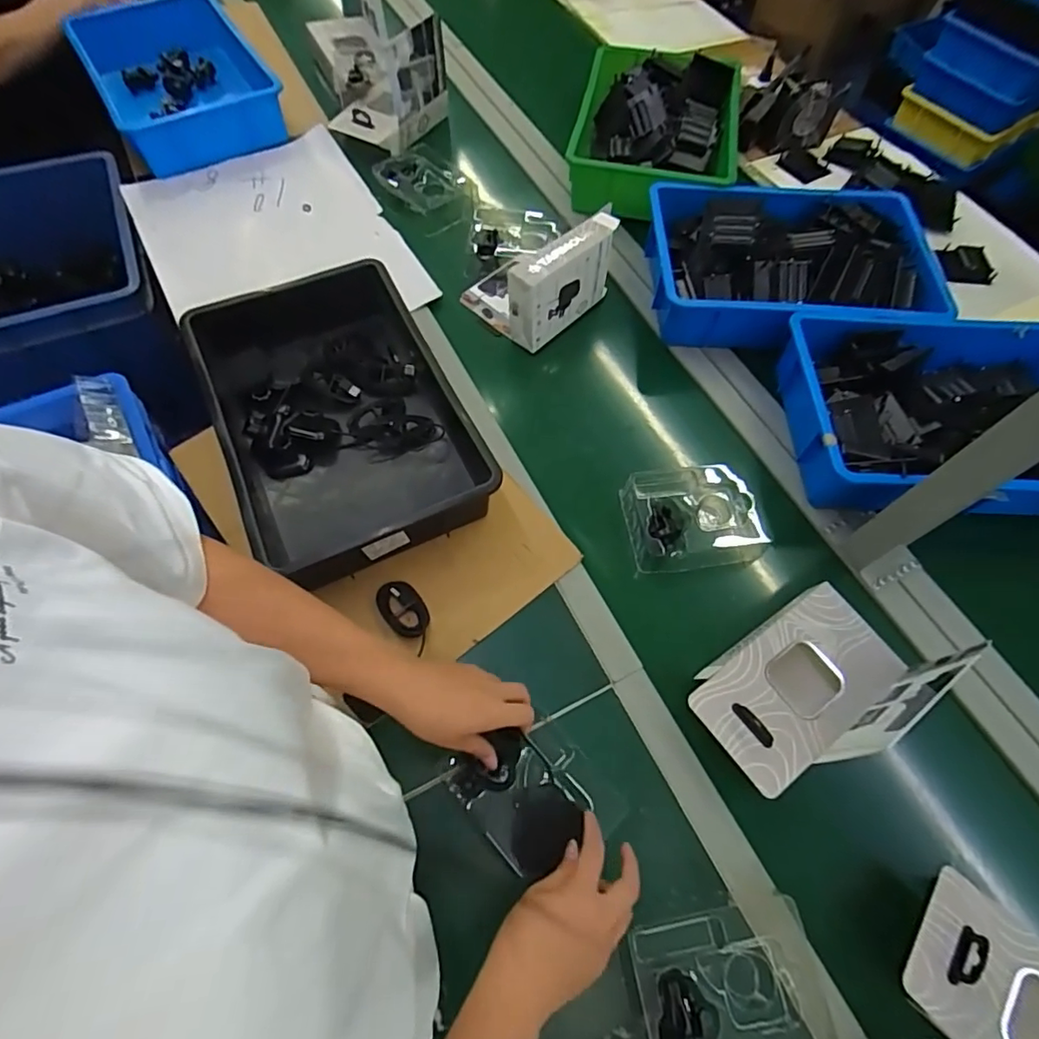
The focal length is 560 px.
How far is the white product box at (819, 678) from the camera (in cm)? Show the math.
Edges: (775, 798), (958, 653)
Actual span ≈ 24.6 cm
Span in the image = √((958 - 775)² + (798 - 653)²) = 233 px
Distance = focal length · actual span / span in the image = 560 · 24.6 / 233 = 59.1 cm
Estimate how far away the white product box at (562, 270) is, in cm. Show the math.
Edges: (508, 312), (618, 224)
Actual span ≈ 20.7 cm
Span in the image = √((618 - 508)² + (312 - 224)²) = 141 px
Distance = focal length · actual span / span in the image = 560 · 20.7 / 141 = 82.2 cm
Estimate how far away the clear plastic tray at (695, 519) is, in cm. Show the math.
Edges: (624, 520), (761, 520)
Actual span ≈ 17.4 cm
Span in the image = 761 - 624 = 137 px
Distance = focal length · actual span / span in the image = 560 · 17.4 / 137 = 71.1 cm
